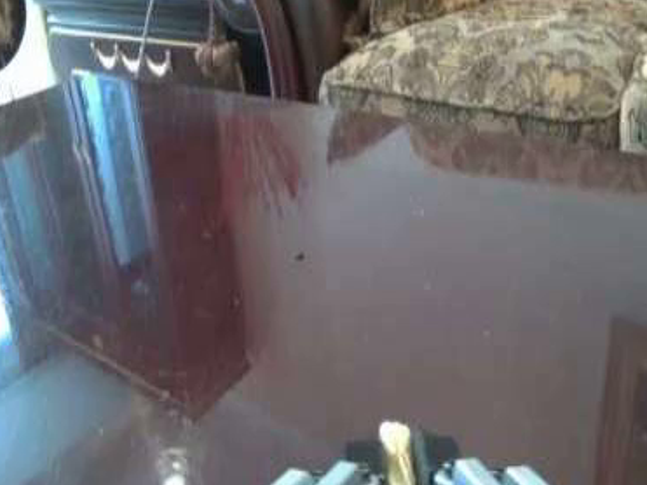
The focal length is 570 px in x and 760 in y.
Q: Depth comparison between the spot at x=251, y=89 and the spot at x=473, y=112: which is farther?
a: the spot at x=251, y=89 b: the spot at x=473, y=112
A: a
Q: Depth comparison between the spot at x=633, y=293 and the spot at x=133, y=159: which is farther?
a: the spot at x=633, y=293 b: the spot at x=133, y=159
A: b
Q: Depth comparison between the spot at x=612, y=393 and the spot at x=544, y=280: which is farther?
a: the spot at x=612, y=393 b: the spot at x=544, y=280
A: b
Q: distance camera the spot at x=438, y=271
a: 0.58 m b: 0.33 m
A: b
